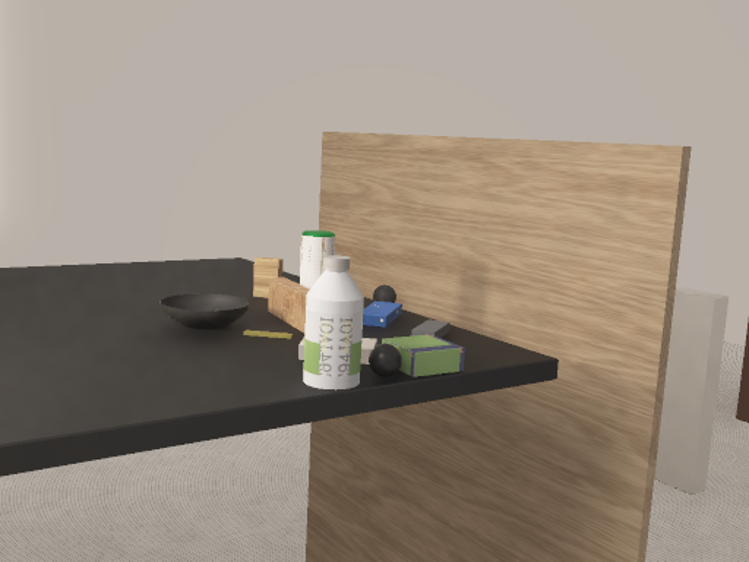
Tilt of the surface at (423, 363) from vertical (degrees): 0
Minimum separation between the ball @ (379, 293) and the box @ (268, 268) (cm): 16.6
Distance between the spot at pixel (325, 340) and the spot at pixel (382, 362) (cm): 8.7
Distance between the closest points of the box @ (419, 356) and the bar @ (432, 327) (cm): 8.4
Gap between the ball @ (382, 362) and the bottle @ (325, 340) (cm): 1.7
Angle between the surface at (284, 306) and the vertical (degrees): 0
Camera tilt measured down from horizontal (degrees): 10
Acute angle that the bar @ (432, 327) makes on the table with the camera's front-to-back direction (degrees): 21
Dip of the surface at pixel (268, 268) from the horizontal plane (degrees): 89
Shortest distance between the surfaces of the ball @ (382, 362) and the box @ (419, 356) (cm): 1.0
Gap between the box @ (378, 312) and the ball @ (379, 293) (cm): 1.2
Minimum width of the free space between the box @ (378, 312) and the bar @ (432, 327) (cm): 5.8
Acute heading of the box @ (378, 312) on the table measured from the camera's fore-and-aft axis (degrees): 14
